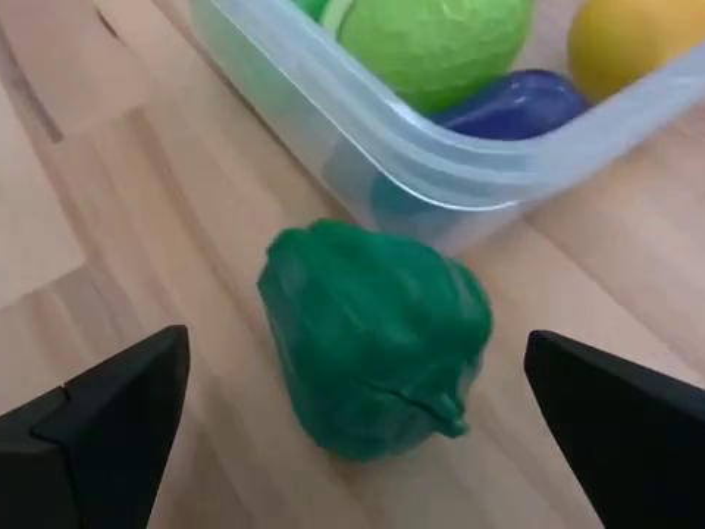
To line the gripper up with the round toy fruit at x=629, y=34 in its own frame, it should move 8.5 cm right and 7.2 cm up.
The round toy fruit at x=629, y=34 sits 12.7 cm from the gripper's fingertips.
